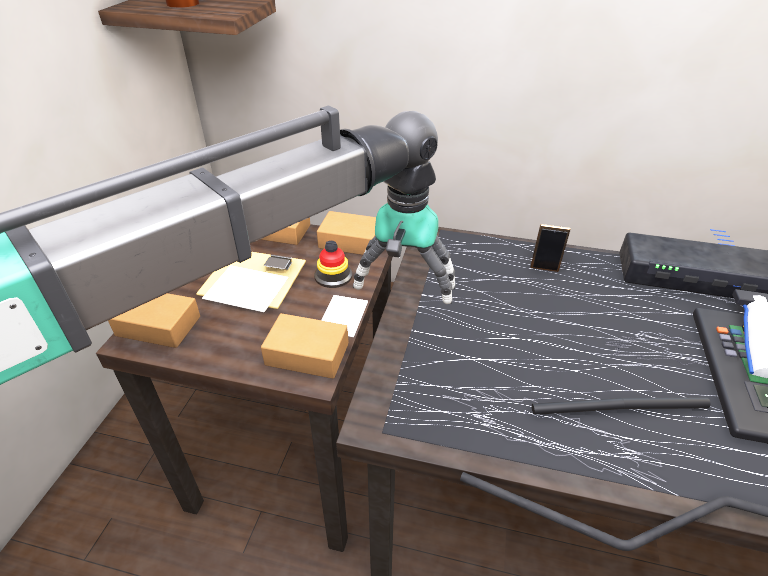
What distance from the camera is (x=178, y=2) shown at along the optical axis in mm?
1614

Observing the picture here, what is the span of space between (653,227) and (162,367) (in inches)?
71.49

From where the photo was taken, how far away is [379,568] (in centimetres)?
134.6

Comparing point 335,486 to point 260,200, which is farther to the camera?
point 335,486

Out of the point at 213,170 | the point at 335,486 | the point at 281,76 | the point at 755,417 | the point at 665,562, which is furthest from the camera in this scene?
the point at 213,170

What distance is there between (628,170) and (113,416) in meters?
2.095

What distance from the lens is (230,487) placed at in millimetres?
1706

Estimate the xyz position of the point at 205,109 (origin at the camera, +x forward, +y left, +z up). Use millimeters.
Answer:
(2167, 742, 742)

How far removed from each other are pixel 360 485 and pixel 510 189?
1.242 metres

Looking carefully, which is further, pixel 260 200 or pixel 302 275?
pixel 302 275

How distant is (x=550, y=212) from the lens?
208.8 centimetres

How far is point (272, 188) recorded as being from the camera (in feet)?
1.779

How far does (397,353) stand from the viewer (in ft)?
3.816

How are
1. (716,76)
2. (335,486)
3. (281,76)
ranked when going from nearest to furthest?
1. (335,486)
2. (716,76)
3. (281,76)

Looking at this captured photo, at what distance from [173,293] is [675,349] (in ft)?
3.946

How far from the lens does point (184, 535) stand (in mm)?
1587

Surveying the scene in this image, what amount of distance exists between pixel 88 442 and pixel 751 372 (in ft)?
6.514

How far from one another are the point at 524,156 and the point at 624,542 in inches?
57.52

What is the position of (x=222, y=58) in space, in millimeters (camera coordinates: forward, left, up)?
(2009, 623, 885)

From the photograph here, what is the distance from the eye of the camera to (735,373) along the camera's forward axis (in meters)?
1.089

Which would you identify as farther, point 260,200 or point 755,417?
point 755,417

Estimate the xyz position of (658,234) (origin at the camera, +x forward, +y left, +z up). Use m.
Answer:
(2.038, -1.073, 0.209)

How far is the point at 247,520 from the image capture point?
1623 mm
